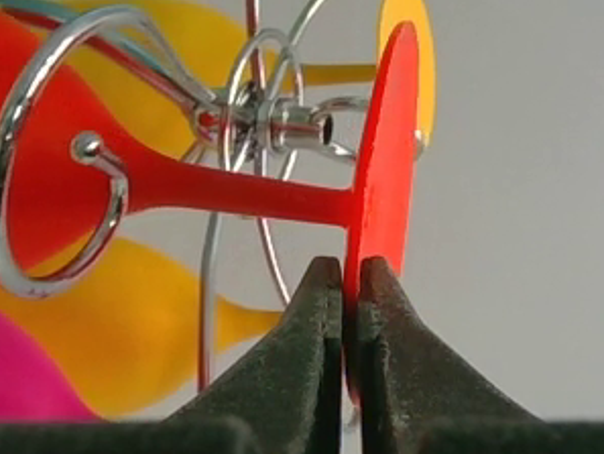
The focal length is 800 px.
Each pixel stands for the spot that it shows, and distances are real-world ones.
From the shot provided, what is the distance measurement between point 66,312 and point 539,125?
1.212 feet

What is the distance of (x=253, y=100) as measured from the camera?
0.783ft

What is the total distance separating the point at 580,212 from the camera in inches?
21.49

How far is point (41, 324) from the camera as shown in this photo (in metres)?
0.30

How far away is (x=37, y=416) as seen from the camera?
0.754 feet

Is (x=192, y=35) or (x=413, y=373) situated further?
(x=192, y=35)

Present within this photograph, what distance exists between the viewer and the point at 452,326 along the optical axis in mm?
579

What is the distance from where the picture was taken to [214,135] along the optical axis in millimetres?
235

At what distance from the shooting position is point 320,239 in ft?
2.00

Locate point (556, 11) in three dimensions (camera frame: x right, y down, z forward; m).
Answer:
(0.179, -0.152, 0.542)

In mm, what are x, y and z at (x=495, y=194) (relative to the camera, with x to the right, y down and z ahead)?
(138, -24, 564)

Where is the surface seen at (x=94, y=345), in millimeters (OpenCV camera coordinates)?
(-75, 43, 301)

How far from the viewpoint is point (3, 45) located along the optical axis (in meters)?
0.16

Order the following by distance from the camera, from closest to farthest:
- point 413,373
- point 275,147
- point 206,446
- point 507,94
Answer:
point 206,446
point 413,373
point 275,147
point 507,94

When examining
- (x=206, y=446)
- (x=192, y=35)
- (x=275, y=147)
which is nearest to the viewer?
(x=206, y=446)

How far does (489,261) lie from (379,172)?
1.442 feet

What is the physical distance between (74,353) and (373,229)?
7.34 inches

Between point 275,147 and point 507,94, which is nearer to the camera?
point 275,147

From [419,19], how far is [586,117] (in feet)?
0.85

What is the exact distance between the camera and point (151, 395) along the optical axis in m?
0.31

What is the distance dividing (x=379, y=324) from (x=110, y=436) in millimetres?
72

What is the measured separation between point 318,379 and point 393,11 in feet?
0.78
